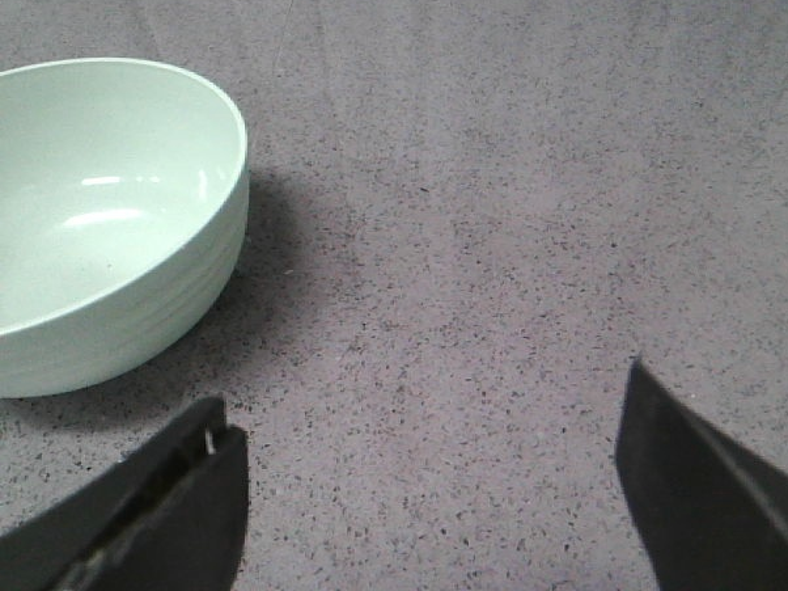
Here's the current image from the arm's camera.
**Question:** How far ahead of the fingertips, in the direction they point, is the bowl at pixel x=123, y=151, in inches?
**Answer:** 11.2

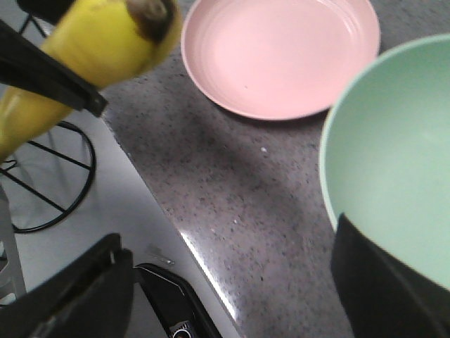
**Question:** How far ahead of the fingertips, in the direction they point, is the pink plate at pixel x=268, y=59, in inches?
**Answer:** 11.2

